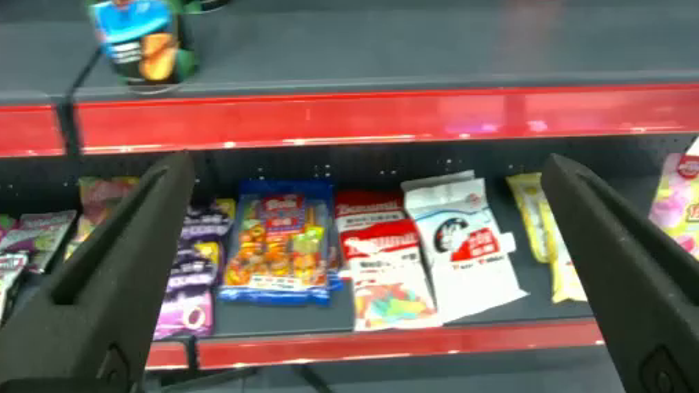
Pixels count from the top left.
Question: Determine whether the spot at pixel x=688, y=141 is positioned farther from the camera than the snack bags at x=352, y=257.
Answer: Yes

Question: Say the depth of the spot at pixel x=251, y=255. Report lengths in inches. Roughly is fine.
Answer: 27 inches

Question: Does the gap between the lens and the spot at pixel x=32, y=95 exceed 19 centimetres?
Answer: Yes

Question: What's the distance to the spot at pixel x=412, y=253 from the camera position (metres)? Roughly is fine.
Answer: 0.69 metres

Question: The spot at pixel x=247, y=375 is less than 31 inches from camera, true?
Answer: No

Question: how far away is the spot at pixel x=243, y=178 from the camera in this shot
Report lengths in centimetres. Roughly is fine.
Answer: 79 centimetres

